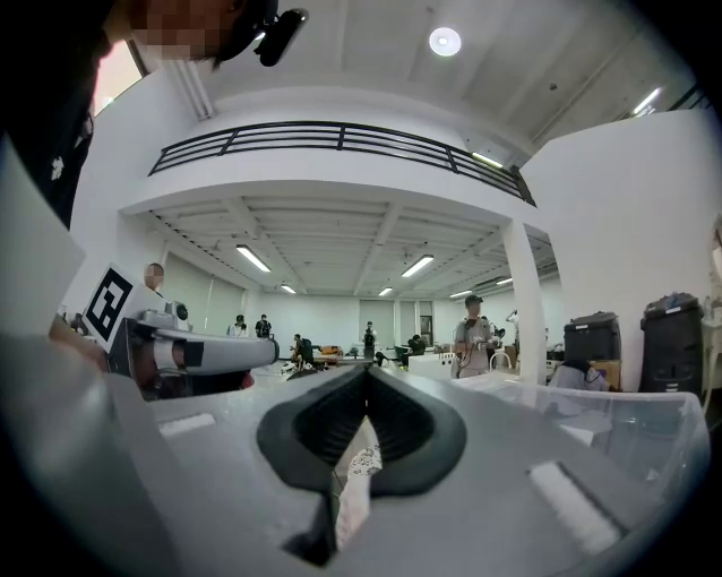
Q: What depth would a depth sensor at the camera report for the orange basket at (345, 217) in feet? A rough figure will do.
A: There isn't an orange basket in this view.
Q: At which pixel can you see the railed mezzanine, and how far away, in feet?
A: (337, 139), 6 feet
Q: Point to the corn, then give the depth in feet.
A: I don't see the corn anywhere in the frame.
